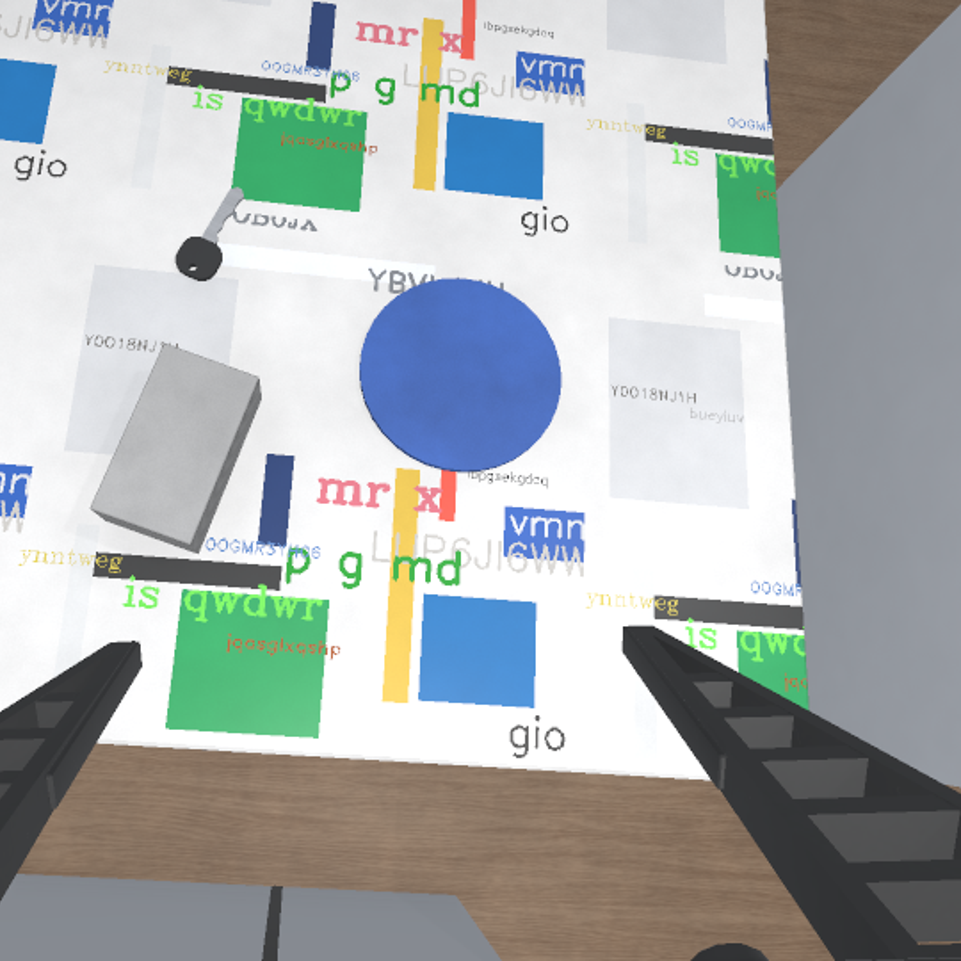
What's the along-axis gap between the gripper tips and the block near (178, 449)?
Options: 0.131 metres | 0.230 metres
0.230 metres
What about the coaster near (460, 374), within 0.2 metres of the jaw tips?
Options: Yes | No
No
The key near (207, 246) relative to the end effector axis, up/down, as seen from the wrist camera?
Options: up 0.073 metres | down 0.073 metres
up 0.073 metres
